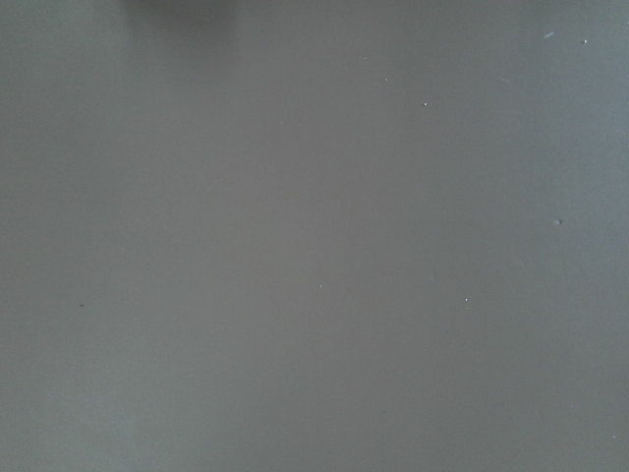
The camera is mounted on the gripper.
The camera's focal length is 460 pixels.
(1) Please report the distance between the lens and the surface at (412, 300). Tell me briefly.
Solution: The distance between the lens and the surface at (412, 300) is 0.418 m.
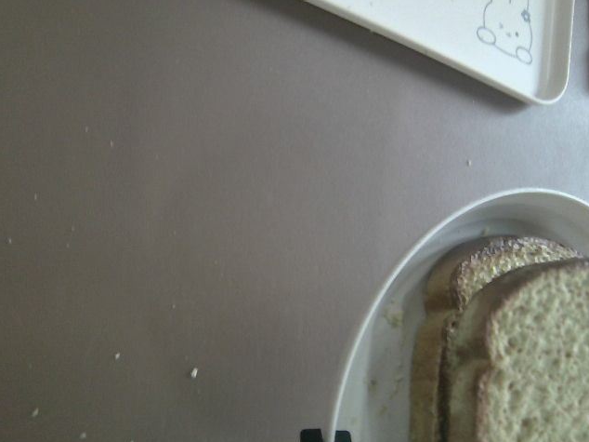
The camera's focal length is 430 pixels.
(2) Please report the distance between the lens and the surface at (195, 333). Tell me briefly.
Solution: The distance between the lens and the surface at (195, 333) is 0.227 m.
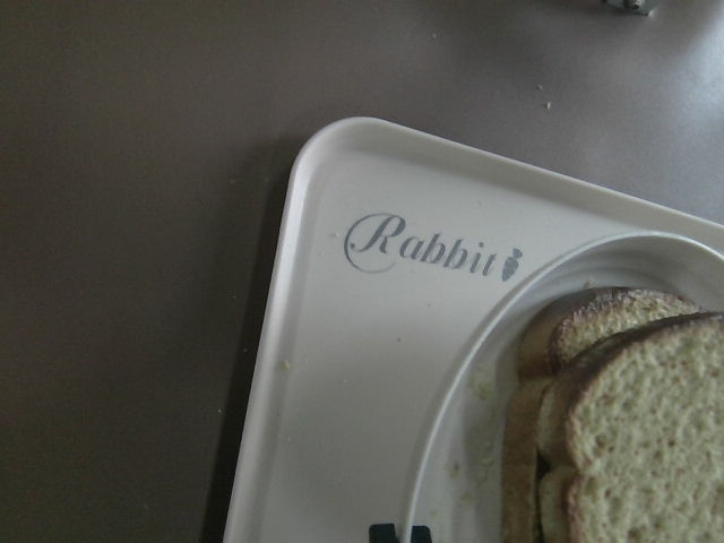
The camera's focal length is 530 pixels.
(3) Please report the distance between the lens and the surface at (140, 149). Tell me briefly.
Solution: The distance between the lens and the surface at (140, 149) is 0.213 m.
